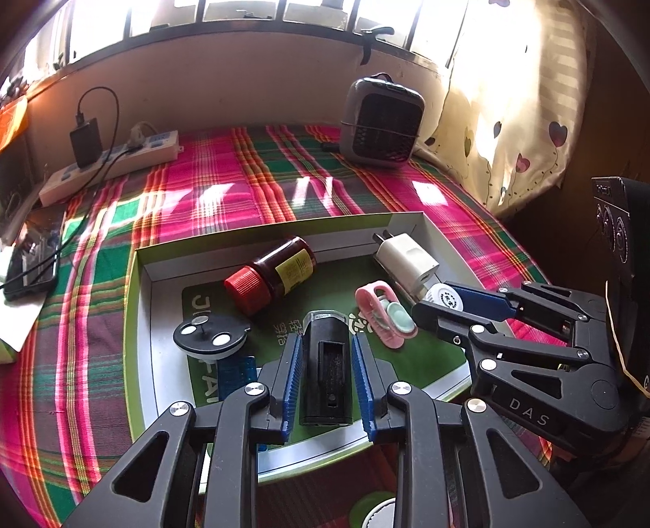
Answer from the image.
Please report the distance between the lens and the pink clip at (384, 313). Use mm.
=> approx. 156 mm
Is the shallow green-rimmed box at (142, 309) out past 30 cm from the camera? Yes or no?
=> no
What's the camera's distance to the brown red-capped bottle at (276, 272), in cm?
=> approx. 15.2 cm
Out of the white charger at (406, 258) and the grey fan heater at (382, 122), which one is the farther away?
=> the grey fan heater
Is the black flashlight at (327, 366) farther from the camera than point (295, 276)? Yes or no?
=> no
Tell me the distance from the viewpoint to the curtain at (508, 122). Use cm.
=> approx. 37.4 cm
